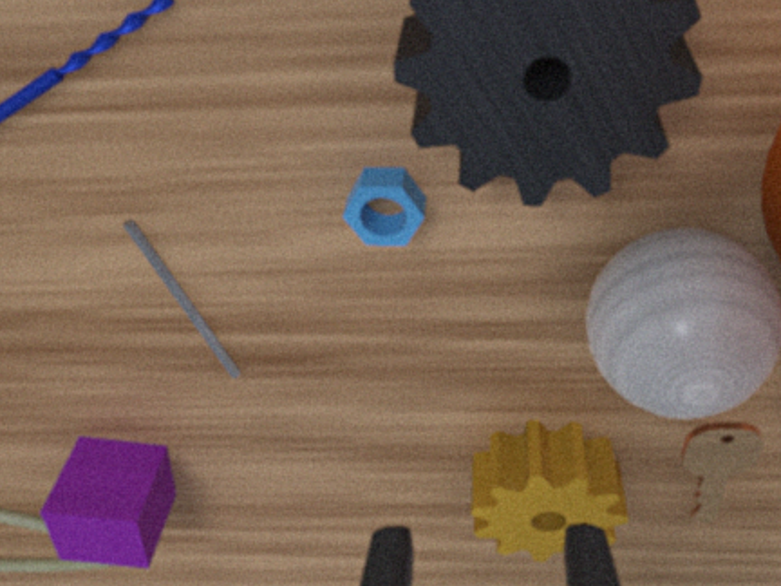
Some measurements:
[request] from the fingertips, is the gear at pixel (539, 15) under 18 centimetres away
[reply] Yes.
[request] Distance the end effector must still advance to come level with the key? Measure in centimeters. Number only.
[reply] 8
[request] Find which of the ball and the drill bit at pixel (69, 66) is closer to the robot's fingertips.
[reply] ball
